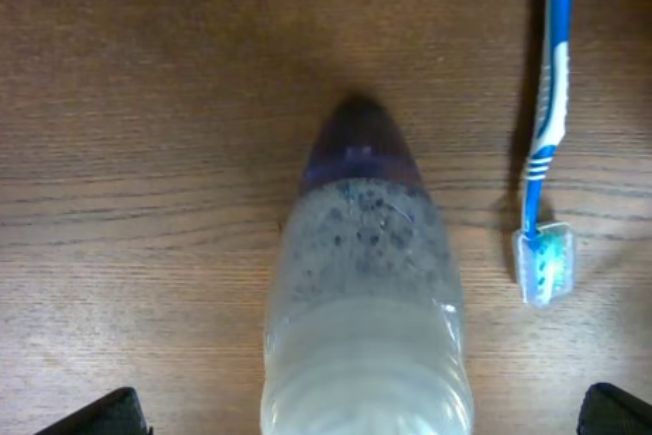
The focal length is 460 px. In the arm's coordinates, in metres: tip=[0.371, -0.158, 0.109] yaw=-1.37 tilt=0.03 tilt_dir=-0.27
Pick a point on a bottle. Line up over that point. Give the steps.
Bottle: at (361, 304)
Going straight down, the gripper lands at: (363, 215)
Error right in the picture ≈ -0.001 m
Error up in the picture ≈ 0.025 m (measured parallel to the ground, though from here the point appears below the landing spot)
Picture right, in the arm's axes = (cos(yaw), sin(yaw)) = (cos(-1.37), sin(-1.37)) = (0.199, -0.980)
Picture up, in the arm's axes = (-sin(yaw), cos(yaw)) = (0.980, 0.199)
Move = error right * picture right + error up * picture up = -0.001 * (0.199, -0.980) + 0.025 * (0.980, 0.199) = (0.024, 0.006) m
New position = tip + move = (0.371, -0.158) + (0.024, 0.006) = (0.395, -0.152) m
Length of the move = sqrt(0.024^2 + 0.006^2) = 0.025 m
Lined up to begin with (within 0.02 m)? 0.025 >= 0.02, so no
